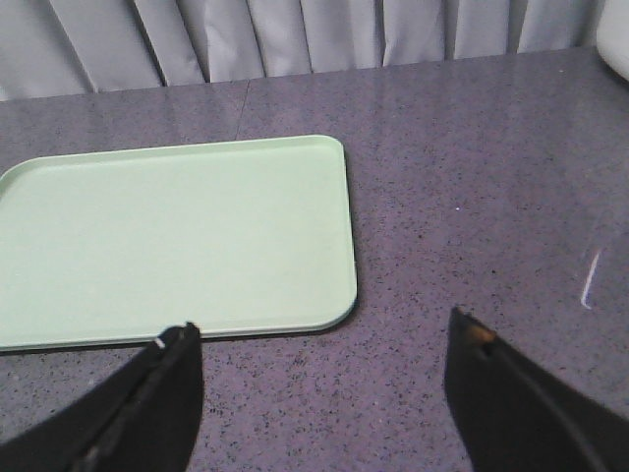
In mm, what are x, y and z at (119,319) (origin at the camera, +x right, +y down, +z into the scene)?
(-147, 72, 373)

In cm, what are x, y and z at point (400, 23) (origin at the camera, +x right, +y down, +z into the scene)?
(12.1, -27.4, 66.2)

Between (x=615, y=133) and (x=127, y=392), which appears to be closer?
(x=127, y=392)

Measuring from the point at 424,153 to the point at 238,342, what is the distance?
0.938ft

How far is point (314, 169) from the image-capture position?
1.662 ft

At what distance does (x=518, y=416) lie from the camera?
3.12 inches

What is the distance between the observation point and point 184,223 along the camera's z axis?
454 millimetres

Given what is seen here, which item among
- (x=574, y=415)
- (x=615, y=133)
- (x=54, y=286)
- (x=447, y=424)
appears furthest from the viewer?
(x=615, y=133)

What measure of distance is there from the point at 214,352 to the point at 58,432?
283 millimetres

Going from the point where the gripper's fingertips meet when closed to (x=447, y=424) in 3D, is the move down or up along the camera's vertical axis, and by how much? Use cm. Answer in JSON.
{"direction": "down", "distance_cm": 8.7}

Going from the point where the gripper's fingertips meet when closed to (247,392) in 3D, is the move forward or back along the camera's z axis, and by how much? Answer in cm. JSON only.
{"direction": "forward", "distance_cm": 20.3}

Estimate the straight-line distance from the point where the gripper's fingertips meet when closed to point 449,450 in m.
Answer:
0.20

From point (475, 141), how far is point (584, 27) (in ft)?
0.97

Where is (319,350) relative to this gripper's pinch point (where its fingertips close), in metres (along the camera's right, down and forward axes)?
(0.003, 0.056, 0.223)

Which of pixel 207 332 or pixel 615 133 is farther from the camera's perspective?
pixel 615 133

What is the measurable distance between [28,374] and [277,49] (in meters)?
0.52

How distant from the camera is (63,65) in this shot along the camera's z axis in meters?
0.71

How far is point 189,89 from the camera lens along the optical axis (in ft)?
2.31

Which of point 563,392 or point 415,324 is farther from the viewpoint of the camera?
point 415,324

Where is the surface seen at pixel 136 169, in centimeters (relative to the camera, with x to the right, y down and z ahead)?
(-19.3, -6.0, 53.4)

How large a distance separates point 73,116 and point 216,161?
27.5cm

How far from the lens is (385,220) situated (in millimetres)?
437

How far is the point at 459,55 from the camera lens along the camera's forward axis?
687 millimetres

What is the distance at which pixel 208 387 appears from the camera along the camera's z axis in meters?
0.33

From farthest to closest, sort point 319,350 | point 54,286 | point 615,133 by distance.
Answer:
1. point 615,133
2. point 54,286
3. point 319,350

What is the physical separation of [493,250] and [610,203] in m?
0.12

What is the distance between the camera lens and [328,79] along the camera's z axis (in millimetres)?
684
